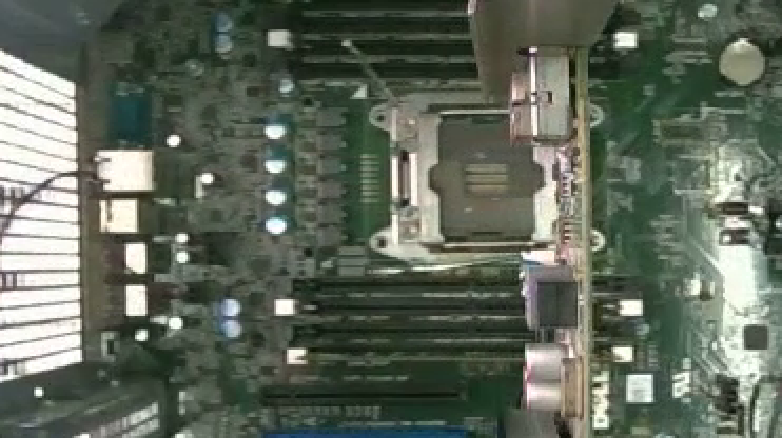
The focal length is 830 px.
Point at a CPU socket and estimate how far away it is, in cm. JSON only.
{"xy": [471, 192], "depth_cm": 36.7}
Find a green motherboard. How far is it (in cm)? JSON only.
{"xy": [310, 340], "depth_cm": 36.3}
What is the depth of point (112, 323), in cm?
35.0
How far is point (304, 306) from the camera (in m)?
0.363
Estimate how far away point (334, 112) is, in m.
0.361
